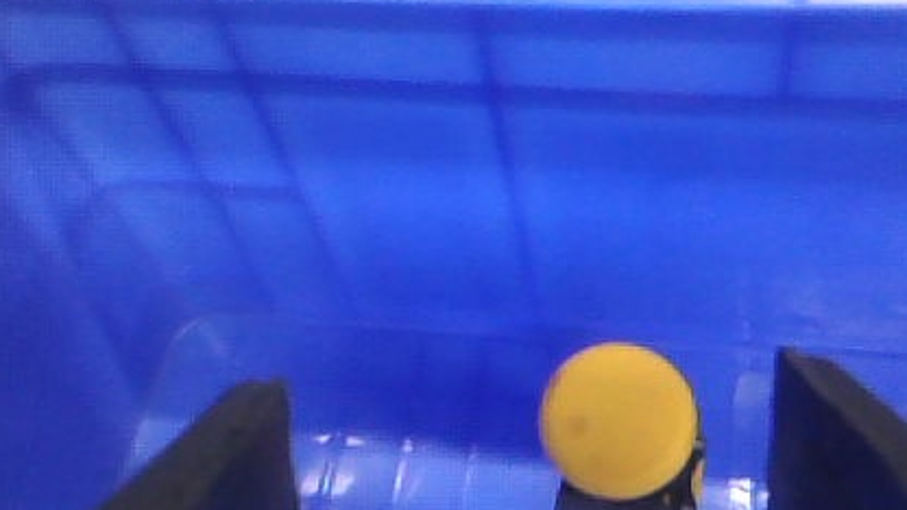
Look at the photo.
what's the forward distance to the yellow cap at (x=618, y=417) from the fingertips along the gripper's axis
126 mm.
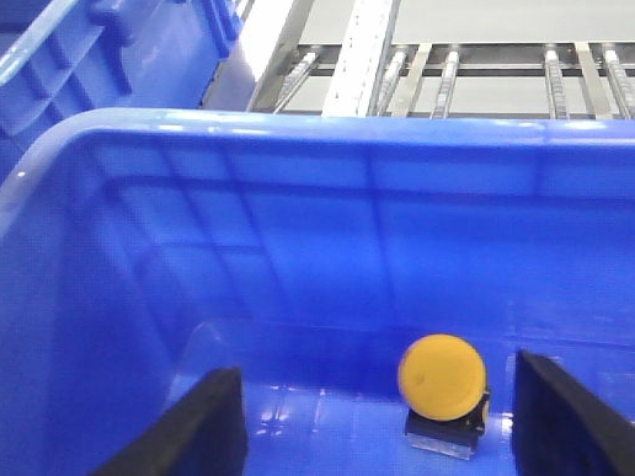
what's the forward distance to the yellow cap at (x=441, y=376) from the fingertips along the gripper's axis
131 mm.
